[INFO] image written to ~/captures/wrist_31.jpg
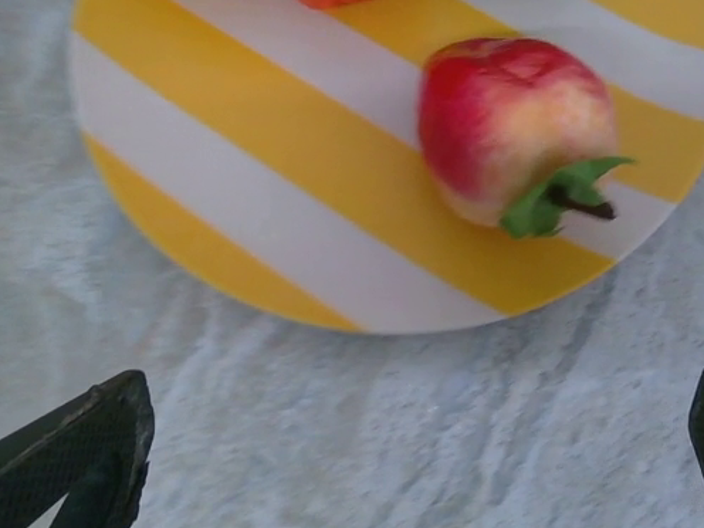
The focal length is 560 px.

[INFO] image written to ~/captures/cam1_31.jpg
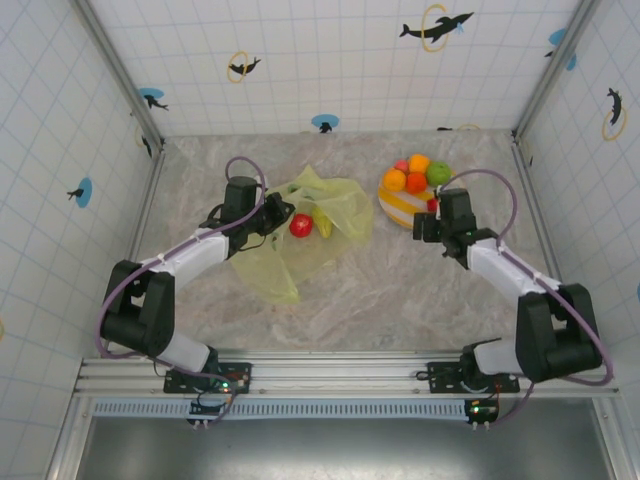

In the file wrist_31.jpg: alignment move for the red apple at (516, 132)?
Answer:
2.6 centimeters to the right, then 2.2 centimeters up
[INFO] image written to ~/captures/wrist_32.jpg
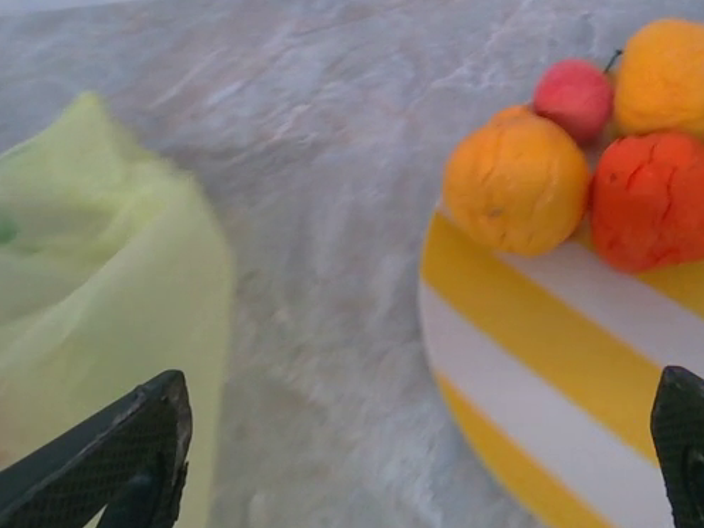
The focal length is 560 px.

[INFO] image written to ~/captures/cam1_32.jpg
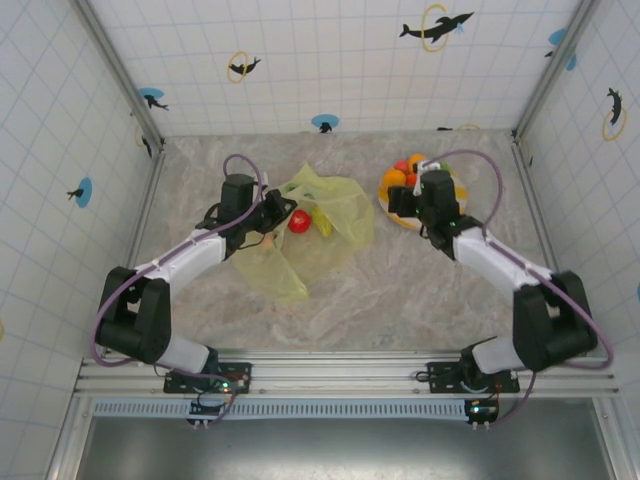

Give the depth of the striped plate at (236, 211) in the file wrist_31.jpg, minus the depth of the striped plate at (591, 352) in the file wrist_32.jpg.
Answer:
-4.9 centimeters
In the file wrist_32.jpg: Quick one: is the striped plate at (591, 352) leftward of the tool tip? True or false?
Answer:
False
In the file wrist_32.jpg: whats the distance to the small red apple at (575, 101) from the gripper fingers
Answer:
Around 21.1 centimeters
